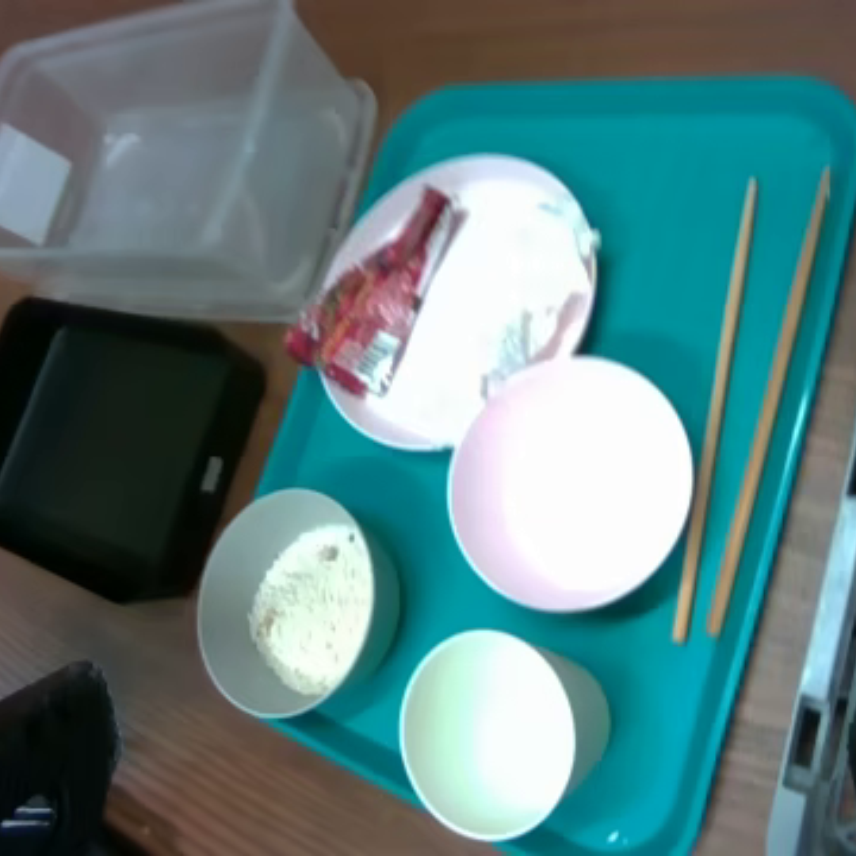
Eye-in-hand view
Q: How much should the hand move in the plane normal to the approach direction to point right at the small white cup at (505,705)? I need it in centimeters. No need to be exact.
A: It's 1 cm right and 17 cm down in the gripper's frame.
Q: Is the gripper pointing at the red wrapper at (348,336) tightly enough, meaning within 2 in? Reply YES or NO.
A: NO
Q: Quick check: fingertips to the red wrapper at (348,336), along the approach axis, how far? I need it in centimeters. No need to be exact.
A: Something like 38 cm.
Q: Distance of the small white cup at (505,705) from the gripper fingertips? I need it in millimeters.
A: Looks like 237 mm.
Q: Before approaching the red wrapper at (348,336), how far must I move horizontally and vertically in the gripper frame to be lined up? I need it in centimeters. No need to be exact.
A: The alignment correction needed for the red wrapper at (348,336) in the gripper frame is 8 cm left and 8 cm down.
